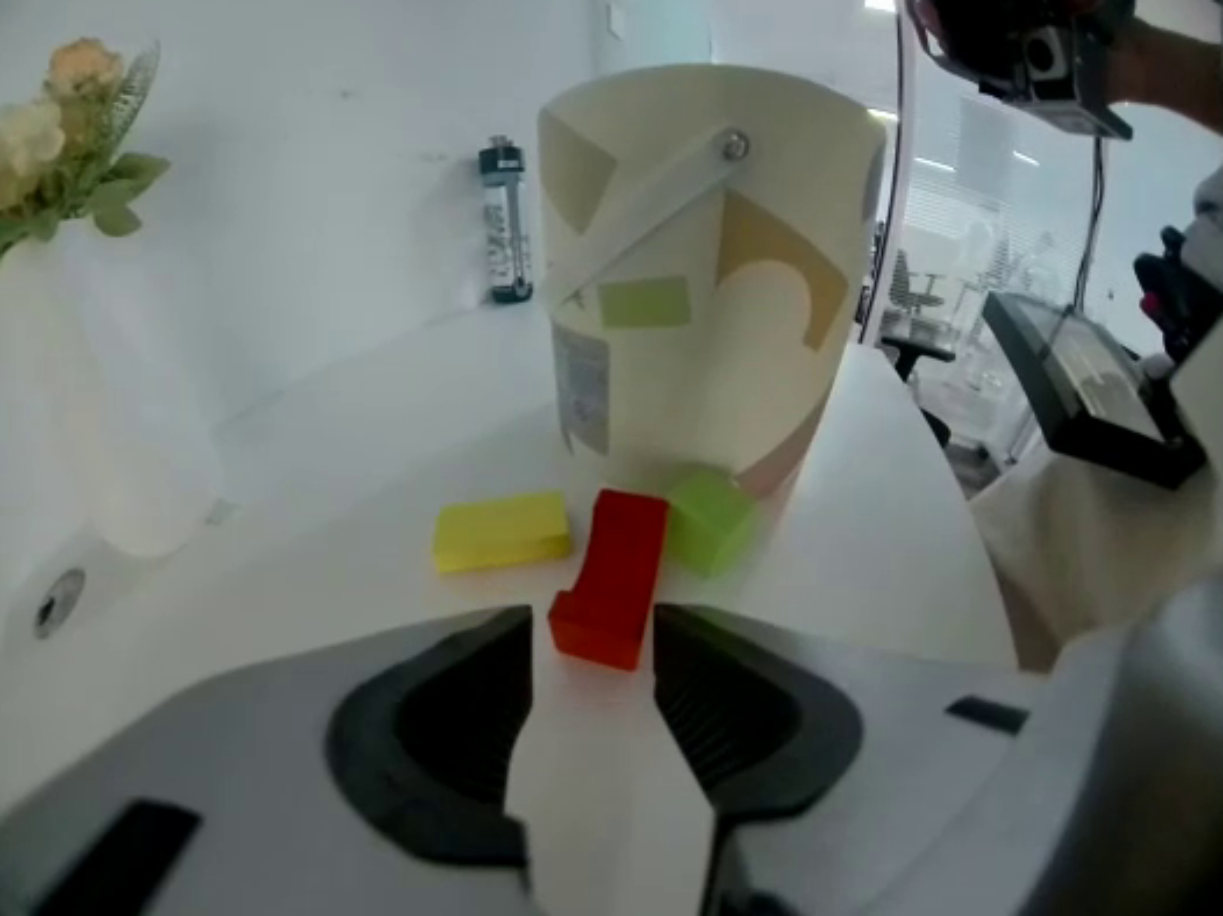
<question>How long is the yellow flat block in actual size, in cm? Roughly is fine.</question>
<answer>6</answer>
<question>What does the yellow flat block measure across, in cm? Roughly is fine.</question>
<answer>3</answer>
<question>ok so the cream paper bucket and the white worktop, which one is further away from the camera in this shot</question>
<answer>white worktop</answer>
